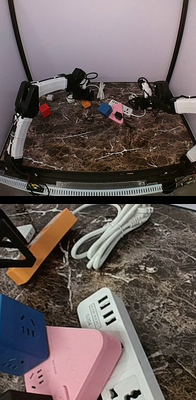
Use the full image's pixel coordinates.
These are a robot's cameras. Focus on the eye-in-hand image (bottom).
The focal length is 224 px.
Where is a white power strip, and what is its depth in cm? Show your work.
Location: (122, 365)
Opposite edges: (101, 392), (152, 370)
Span in the image = sqrt((152 - 101)^2 + (392 - 370)^2) = 56 px
Real span ≈ 5.5 cm
Distance = focal length * real span / span in the image = 224 * 5.5 / 56 = 22.0 cm
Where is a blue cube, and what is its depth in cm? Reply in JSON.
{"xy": [9, 335], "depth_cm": 18.3}
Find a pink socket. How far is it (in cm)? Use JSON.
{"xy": [77, 371], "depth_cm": 19.0}
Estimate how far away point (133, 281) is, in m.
0.311
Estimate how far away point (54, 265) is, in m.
0.359
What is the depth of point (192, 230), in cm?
35.3
